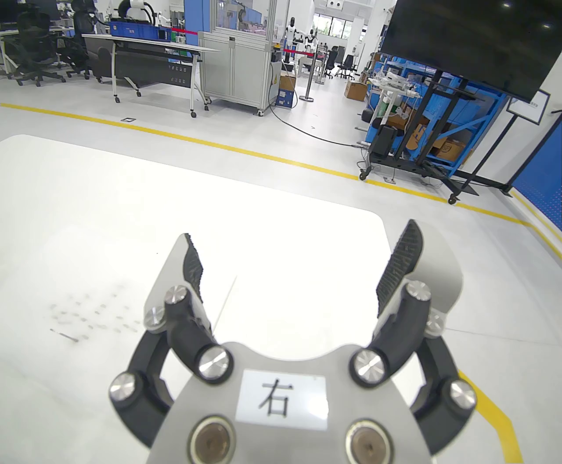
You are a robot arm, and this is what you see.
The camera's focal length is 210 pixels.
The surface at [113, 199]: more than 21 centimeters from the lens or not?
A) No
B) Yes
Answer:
B
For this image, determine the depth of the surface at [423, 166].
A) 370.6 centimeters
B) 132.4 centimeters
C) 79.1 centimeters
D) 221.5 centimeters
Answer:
D
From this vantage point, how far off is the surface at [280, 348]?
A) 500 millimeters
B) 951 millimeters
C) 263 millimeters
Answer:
C
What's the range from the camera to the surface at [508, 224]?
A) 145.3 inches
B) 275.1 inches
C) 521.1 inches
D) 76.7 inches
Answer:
D
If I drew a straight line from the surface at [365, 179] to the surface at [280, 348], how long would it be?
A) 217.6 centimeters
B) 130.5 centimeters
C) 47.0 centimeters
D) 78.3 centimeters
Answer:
A
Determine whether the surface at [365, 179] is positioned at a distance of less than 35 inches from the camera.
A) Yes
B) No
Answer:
B
